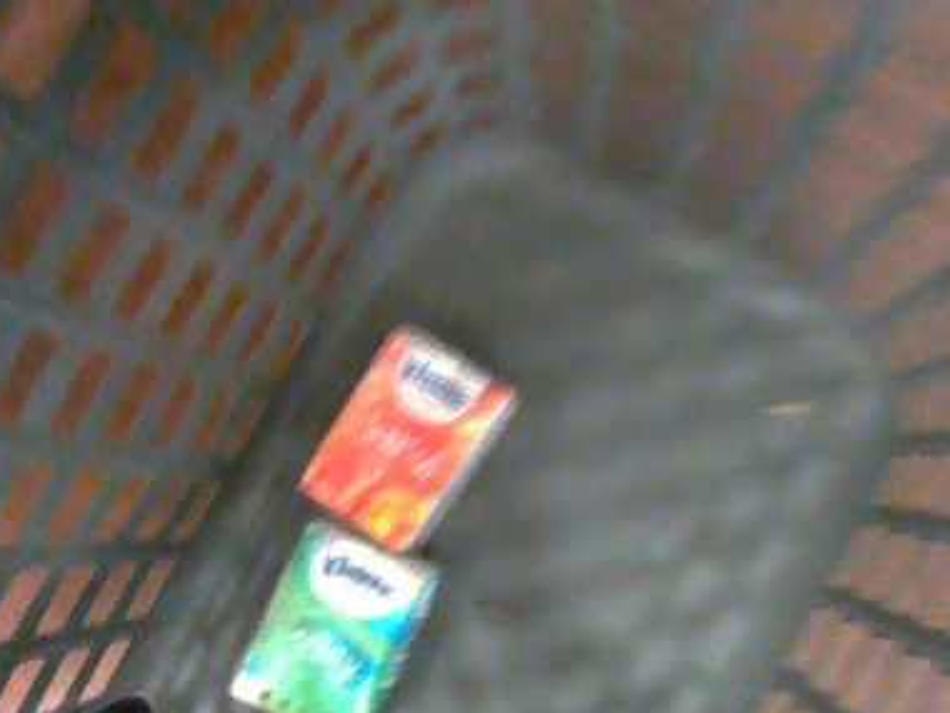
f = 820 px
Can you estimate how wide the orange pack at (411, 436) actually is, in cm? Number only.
5.4
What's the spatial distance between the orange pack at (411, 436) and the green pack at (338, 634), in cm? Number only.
7.9
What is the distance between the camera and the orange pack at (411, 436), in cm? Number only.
31.2
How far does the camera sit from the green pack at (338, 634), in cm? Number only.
30.6
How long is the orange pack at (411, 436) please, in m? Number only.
0.079
